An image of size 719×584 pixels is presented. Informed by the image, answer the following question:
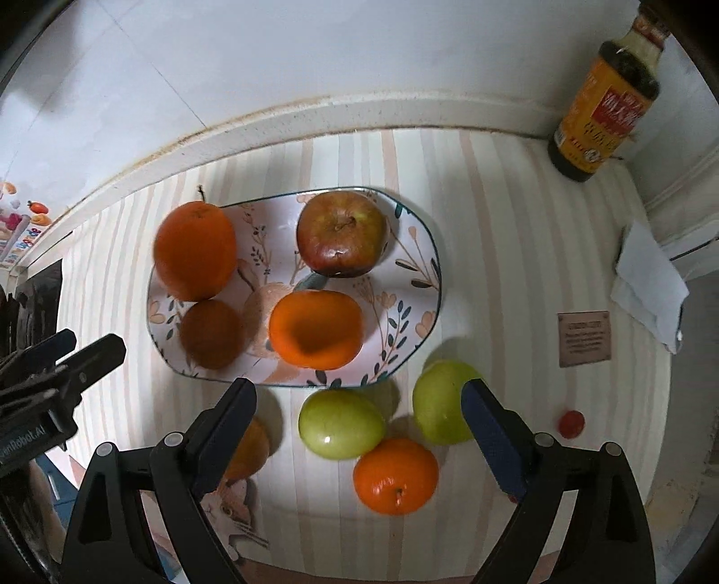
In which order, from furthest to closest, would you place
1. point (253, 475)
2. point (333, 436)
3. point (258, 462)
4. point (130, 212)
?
point (130, 212) → point (253, 475) → point (258, 462) → point (333, 436)

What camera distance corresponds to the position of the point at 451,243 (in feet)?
0.734

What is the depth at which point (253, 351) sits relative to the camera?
22.2 cm

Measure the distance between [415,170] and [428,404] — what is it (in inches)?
8.04

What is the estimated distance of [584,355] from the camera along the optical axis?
7.54 inches

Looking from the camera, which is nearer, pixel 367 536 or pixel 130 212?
pixel 367 536

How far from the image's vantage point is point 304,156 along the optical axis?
25.7 centimetres

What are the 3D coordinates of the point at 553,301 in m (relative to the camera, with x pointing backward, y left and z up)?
(-0.204, -0.174, 0.003)

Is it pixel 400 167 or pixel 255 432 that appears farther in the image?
pixel 400 167

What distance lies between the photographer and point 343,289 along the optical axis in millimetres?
222

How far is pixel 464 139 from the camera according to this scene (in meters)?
0.238

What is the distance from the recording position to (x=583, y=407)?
0.184 metres

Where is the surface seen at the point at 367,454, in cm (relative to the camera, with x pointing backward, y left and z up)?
(-17.7, -0.7, -10.5)

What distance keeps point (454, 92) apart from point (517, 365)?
263mm

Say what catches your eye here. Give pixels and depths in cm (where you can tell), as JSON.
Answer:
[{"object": "striped tablecloth", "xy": [517, 234], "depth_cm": 21.7}, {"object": "tangerine", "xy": [396, 476], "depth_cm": 15.8}, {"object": "sauce bottle", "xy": [607, 99]}, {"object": "orange fruit", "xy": [317, 330], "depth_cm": 16.3}, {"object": "red apple", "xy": [342, 238], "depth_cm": 17.1}]

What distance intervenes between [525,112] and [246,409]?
1.131ft

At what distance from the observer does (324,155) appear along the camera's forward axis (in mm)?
254

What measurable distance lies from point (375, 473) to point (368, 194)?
0.208m
